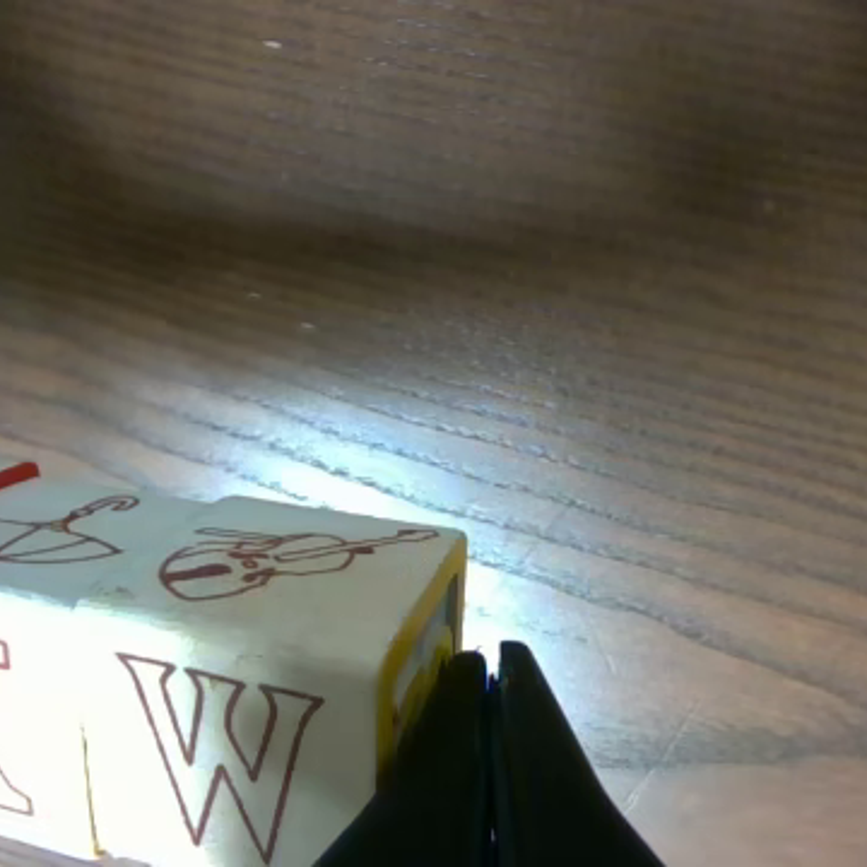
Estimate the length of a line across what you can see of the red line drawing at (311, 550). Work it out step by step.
Real size ≈ 3.5 cm
Opposite edges: (159, 570), (436, 535)
Size in pixels = √((436 − 159)² + (570 − 535)²) = 279 px
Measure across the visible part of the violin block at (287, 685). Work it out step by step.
Real size ≈ 3.6 cm
Opposite edges: (84, 674), (425, 693)
Size in pixels = √((425 − 84)² + (693 − 674)²) = 342 px
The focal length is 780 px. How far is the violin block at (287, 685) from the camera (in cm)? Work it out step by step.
Depth = focal length × real size / size in pixels = 780 × 3.6 / 342 = 8.2 cm
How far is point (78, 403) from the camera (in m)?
0.181
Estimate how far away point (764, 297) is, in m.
0.160
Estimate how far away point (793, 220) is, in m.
0.156
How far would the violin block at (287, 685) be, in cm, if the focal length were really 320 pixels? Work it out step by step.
Depth = focal length × real size / size in pixels = 320 × 3.6 / 342 = 3.4 cm
